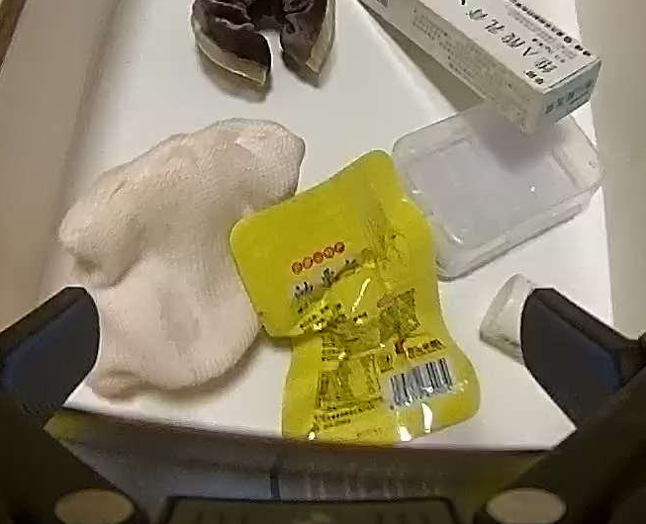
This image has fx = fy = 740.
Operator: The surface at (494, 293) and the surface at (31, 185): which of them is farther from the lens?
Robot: the surface at (494, 293)
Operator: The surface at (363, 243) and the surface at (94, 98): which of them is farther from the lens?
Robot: the surface at (94, 98)
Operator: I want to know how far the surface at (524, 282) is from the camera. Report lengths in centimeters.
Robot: 28.7 centimetres
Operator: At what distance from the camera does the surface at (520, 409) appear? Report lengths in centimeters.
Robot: 28.6 centimetres
